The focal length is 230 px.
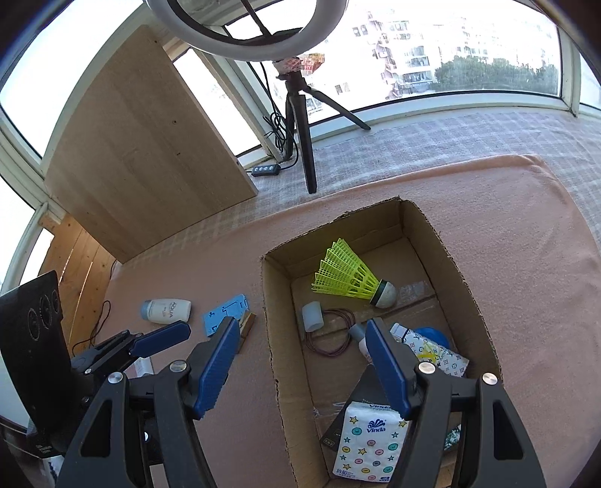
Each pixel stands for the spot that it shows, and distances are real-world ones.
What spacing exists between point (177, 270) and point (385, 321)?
15.41 inches

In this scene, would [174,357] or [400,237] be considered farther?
[174,357]

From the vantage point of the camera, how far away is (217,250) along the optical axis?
1.268 ft

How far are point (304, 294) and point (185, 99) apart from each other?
347mm

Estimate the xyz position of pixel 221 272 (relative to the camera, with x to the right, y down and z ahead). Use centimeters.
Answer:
(-12.8, 1.9, 35.7)

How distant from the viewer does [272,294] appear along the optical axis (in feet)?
0.762

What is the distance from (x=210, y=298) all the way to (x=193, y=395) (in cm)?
29.8

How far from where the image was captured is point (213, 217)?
45.3cm

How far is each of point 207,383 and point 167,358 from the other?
33.9cm

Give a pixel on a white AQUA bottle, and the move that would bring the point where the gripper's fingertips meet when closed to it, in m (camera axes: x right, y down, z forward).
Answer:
(165, 310), offset (-0.231, 0.048, 0.208)

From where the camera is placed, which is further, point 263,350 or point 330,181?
point 330,181

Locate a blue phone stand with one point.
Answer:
(223, 311)

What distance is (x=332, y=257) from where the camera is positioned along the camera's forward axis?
0.214 meters

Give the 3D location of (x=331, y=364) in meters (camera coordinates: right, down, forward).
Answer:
(0.031, 0.106, 0.219)

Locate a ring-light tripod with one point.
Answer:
(301, 124)

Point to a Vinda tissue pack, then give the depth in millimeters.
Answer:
[370,439], 138 millimeters

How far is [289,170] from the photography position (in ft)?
1.375

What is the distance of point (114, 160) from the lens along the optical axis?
12.87 inches

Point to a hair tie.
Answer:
(331, 334)

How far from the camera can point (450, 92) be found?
32.6 centimetres

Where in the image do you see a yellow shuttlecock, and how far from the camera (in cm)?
(348, 276), 21.1 cm

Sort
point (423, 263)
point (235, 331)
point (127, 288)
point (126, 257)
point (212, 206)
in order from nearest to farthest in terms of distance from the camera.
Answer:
1. point (235, 331)
2. point (423, 263)
3. point (212, 206)
4. point (127, 288)
5. point (126, 257)

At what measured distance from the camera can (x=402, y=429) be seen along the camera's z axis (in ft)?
0.434
